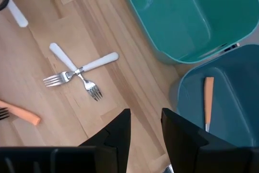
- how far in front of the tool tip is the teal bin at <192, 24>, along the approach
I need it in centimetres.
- about 30.7 centimetres
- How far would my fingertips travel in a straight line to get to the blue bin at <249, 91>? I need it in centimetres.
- about 33.3 centimetres
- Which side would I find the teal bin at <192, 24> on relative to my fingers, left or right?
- right
